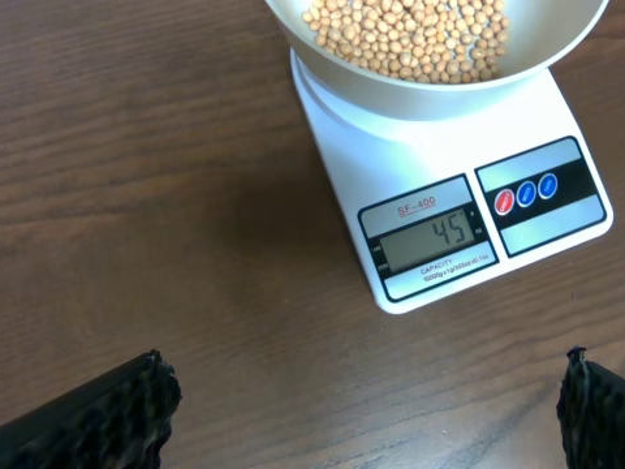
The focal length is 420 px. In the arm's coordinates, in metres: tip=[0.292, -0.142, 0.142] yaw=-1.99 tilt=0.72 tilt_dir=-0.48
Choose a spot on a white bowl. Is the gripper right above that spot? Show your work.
White bowl: at (552, 24)
Where the gripper would land: (355, 363)
Offset right in the picture ~ 0.096 m
Offset up in the picture ~ 0.169 m
Picture right, in the arm's axes = (cos(yaw), sin(yaw)) = (cos(-1.99), sin(-1.99)) = (-0.407, -0.913)
Picture up, in the arm's axes = (-sin(yaw), cos(yaw)) = (0.913, -0.407)
Move = offset right * picture right + offset up * picture up = 0.096 * (-0.407, -0.913) + 0.169 * (0.913, -0.407) = (0.115, -0.156) m
Target = tip + move = (0.292, -0.142) + (0.115, -0.156) = (0.407, -0.298) m
Distance to move = sqrt(0.115**2 + (-0.156)**2) = 0.194 m
Lined up (within 0.02 m)? 0.194 >= 0.02, so no
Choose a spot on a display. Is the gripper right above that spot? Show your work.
Display: at (439, 235)
Where the gripper would land: (355, 363)
Offset right in the picture ~ 0.046 m
Offset up in the picture ~ 0.071 m
Picture right, in the arm's axes = (cos(yaw), sin(yaw)) = (cos(-1.99), sin(-1.99)) = (-0.407, -0.913)
Picture up, in the arm's axes = (-sin(yaw), cos(yaw)) = (0.913, -0.407)
Move = offset right * picture right + offset up * picture up = 0.046 * (-0.407, -0.913) + 0.071 * (0.913, -0.407) = (0.046, -0.071) m
Target = tip + move = (0.292, -0.142) + (0.046, -0.071) = (0.338, -0.213) m
Distance to move = sqrt(0.046**2 + (-0.071)**2) = 0.085 m
Lined up (within 0.02 m)? 0.085 >= 0.02, so no
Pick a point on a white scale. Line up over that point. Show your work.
White scale: at (470, 193)
Where the gripper would land: (355, 363)
Offset right in the picture ~ 0.065 m
Offset up in the picture ~ 0.096 m
Picture right, in the arm's axes = (cos(yaw), sin(yaw)) = (cos(-1.99), sin(-1.99)) = (-0.407, -0.913)
Picture up, in the arm's axes = (-sin(yaw), cos(yaw)) = (0.913, -0.407)
Move = offset right * picture right + offset up * picture up = 0.065 * (-0.407, -0.913) + 0.096 * (0.913, -0.407) = (0.061, -0.098) m
Target = tip + move = (0.292, -0.142) + (0.061, -0.098) = (0.353, -0.240) m
Distance to move = sqrt(0.061**2 + (-0.098)**2) = 0.115 m
Lined up before the move (within 0.02 m)? 0.115 >= 0.02, so no
